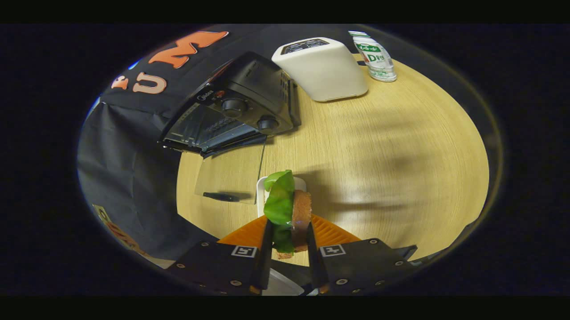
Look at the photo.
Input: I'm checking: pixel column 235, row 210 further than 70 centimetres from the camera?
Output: nope
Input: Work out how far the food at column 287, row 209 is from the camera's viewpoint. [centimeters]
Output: About 11.9 centimetres.
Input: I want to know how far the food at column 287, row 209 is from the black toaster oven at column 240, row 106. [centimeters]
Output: About 15.9 centimetres.
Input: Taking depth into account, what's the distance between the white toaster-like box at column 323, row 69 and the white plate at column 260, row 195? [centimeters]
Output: About 25.7 centimetres.
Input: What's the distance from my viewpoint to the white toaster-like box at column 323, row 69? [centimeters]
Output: Estimated at 17.6 centimetres.
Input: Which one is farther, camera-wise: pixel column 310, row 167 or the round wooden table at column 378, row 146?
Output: pixel column 310, row 167
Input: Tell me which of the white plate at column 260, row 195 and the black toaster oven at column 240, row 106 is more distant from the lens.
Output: The farther one is the white plate.
